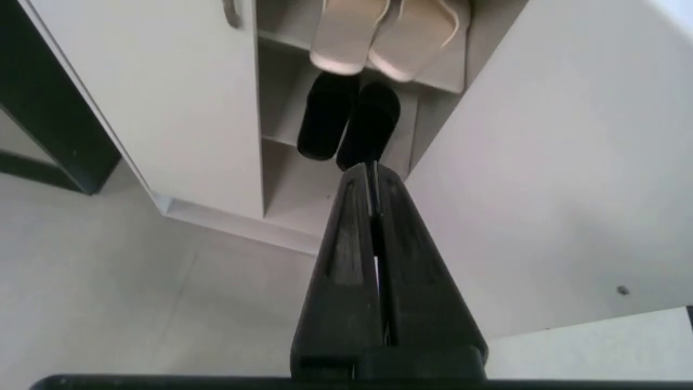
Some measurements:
camera proximity the point at x=249, y=244 vs the point at x=358, y=55:
The point at x=358, y=55
more remote of the point at x=114, y=184 and the point at x=419, y=51:
The point at x=114, y=184
the point at x=279, y=322 z distance from camera:
88.6 cm
